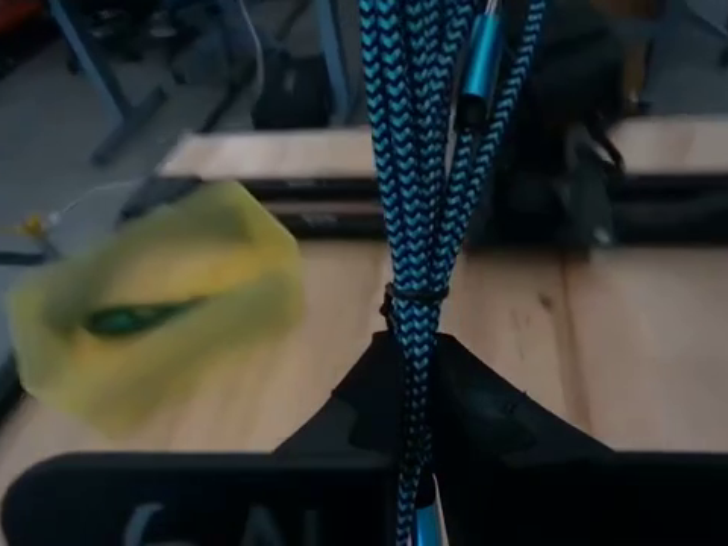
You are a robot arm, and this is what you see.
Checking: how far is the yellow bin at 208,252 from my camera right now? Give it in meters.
Its depth is about 0.436 m.
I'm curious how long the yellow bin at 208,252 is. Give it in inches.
7.6 in end to end.
